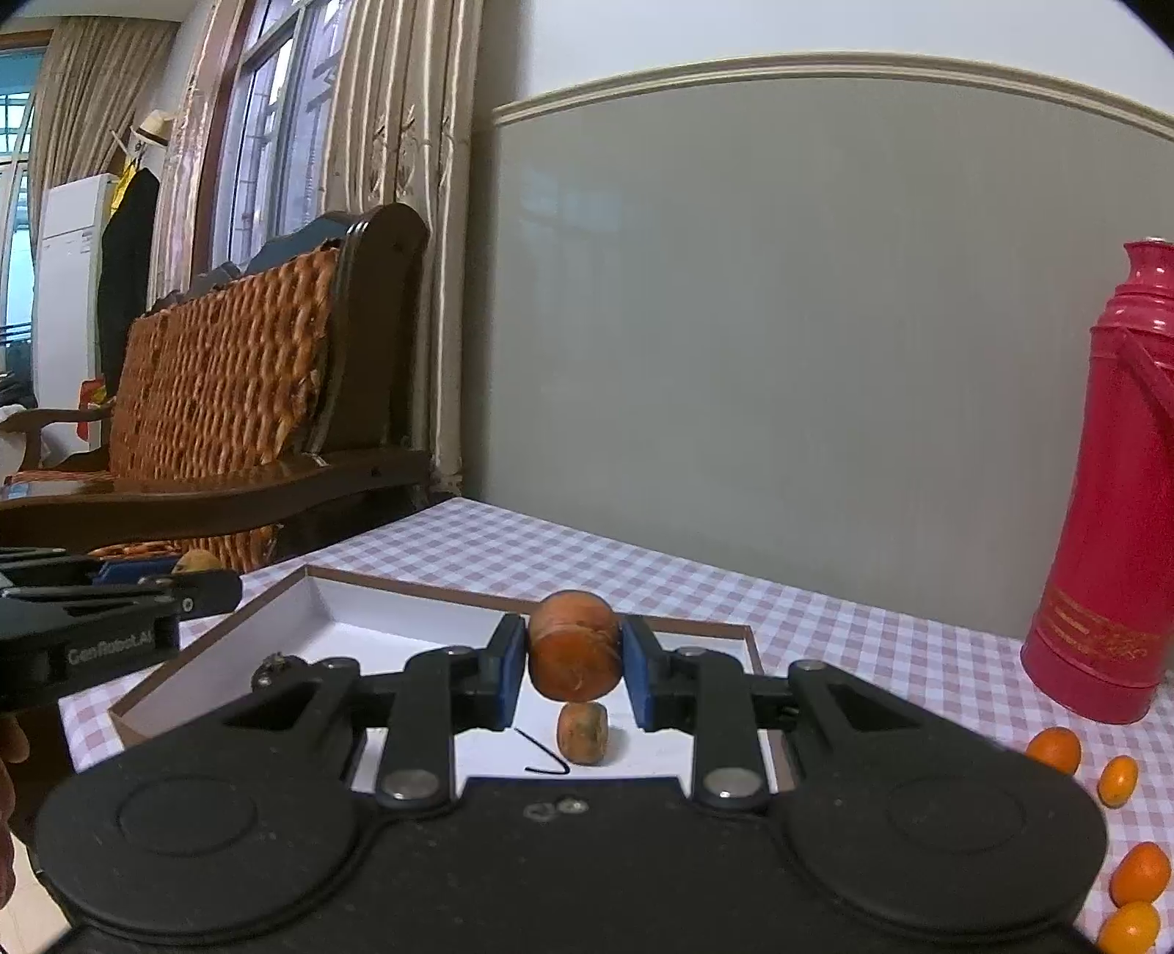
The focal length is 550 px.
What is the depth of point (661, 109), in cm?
51.3
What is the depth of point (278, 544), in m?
0.615
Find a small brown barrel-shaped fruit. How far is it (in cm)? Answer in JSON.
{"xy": [577, 664], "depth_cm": 12.5}
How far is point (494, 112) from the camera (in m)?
0.633
